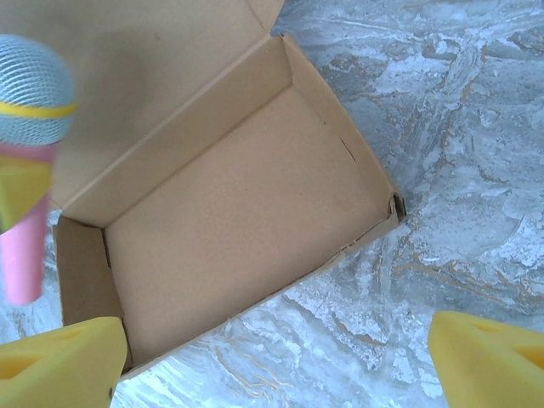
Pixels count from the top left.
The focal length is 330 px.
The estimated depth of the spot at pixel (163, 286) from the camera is 0.313 meters.
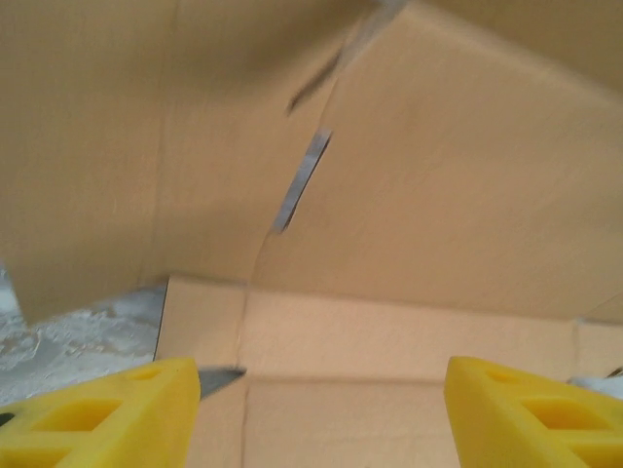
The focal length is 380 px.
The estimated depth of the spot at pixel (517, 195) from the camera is 0.201 meters.
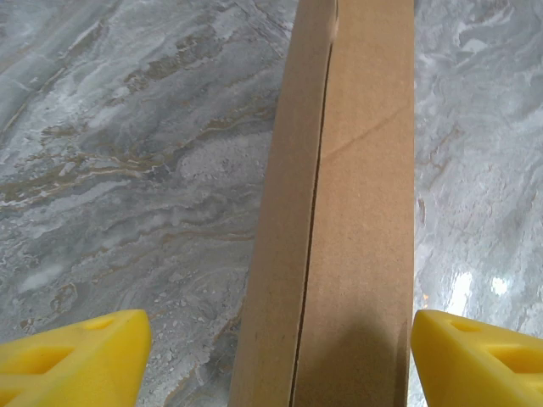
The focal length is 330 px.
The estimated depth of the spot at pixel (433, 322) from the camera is 0.080 meters.
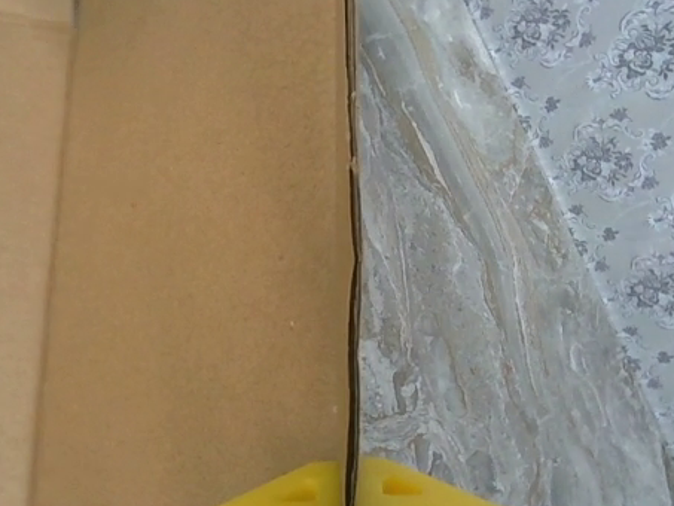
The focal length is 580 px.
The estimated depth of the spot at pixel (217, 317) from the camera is 0.157 meters.
